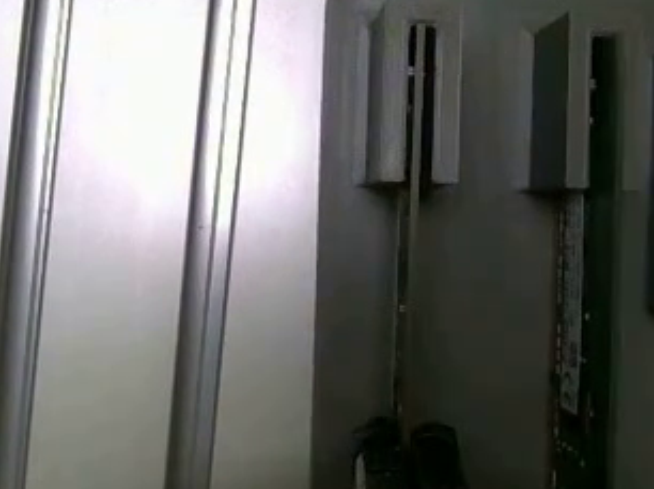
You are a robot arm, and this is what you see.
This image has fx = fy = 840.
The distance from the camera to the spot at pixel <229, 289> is 18.5 centimetres.
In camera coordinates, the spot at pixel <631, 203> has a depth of 18.0 centimetres.
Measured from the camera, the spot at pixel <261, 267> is 18.5 centimetres away.
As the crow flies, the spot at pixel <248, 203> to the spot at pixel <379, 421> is 5.4 centimetres.
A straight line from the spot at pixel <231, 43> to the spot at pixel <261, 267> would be 5.1 centimetres long.
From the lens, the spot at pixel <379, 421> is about 17.2 centimetres away.
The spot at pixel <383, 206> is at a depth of 17.8 centimetres.
